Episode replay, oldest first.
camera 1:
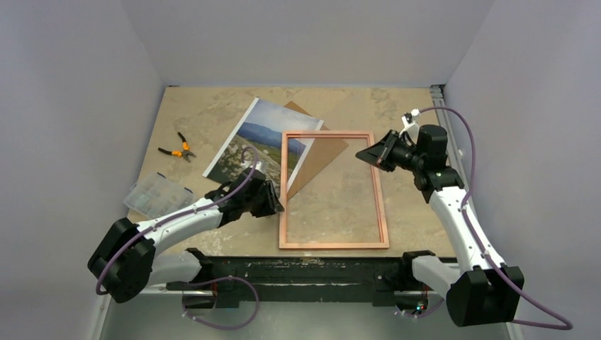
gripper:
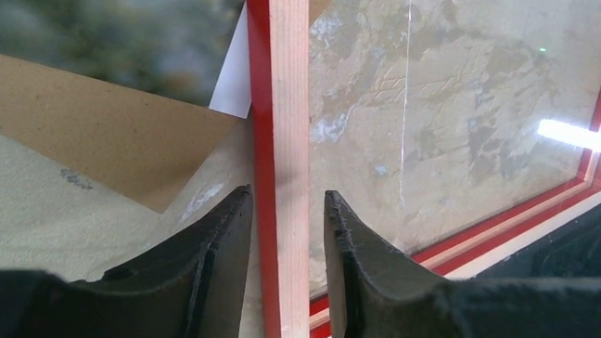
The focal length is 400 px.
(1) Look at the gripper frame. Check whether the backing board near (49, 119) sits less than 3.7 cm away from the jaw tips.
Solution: Nope
